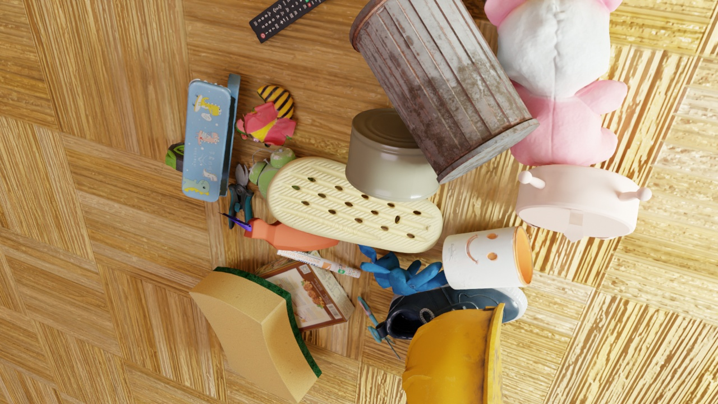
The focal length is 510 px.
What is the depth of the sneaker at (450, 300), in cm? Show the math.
Edges: (375, 326), (527, 300)
Physical span parallel to the image plane ≈ 24.0 cm
Span in pixels = √((527 − 375)² + (326 − 300)²) = 154 px
Distance from the camera = focal length × physical span ÷ span in pixels = 510 × 24.0 ÷ 154 = 79.5 cm
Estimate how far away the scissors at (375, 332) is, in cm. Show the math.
Edges: (357, 296), (399, 359)
Physical span parallel to the image plane ≈ 13.0 cm
Span in pixels = √((399 − 357)² + (359 − 296)²) = 76 px
Distance from the camera = focal length × physical span ÷ span in pixels = 510 × 13.0 ÷ 76 = 87.2 cm
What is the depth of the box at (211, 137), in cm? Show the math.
Edges: (231, 73), (216, 201)
Physical span parallel to the image plane ≈ 20.0 cm
Span in pixels = √((231 − 216)² + (201 − 73)²) = 129 px
Distance from the camera = focal length × physical span ÷ span in pixels = 510 × 20.0 ÷ 129 = 79.1 cm
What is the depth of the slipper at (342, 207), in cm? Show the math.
Edges: (268, 184), (442, 228)
Physical span parallel to the image plane ≈ 26.8 cm
Span in pixels = √((442 − 268)² + (228 − 184)²) = 179 px
Distance from the camera = focal length × physical span ÷ span in pixels = 510 × 26.8 ÷ 179 = 76.4 cm
